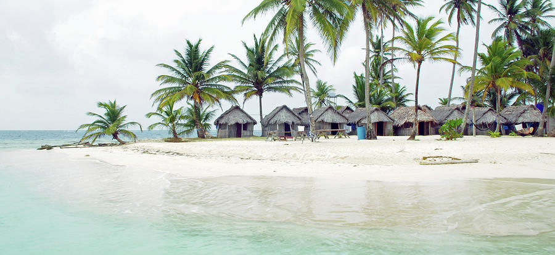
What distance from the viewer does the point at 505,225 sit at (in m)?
3.31

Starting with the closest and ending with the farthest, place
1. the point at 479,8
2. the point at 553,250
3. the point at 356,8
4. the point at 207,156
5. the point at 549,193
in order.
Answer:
the point at 553,250, the point at 549,193, the point at 207,156, the point at 356,8, the point at 479,8

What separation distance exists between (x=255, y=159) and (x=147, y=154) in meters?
5.01

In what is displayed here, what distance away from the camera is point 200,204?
440 centimetres

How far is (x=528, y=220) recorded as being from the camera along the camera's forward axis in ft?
11.3

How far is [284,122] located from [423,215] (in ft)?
65.8

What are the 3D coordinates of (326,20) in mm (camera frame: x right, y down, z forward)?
(2233, -4873, 13789)

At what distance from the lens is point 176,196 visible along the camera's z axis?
4.89 m

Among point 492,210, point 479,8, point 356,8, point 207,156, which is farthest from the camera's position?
point 479,8

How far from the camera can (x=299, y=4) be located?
471 inches

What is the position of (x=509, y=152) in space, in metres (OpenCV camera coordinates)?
(6.68, 0.72, 8.73)

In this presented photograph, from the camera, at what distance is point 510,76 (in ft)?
65.7

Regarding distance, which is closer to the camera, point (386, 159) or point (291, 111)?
point (386, 159)

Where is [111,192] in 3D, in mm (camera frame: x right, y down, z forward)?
(-2950, 1155, 5375)

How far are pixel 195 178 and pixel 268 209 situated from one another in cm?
281

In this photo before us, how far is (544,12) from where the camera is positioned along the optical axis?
26.0 meters

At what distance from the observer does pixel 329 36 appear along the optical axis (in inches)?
548

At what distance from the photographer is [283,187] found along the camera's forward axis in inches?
208

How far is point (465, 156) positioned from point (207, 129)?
18556 millimetres

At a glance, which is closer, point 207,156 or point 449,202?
point 449,202

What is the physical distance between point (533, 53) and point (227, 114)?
28350 mm

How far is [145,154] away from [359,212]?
9.99m

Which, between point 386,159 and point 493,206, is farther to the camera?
point 386,159
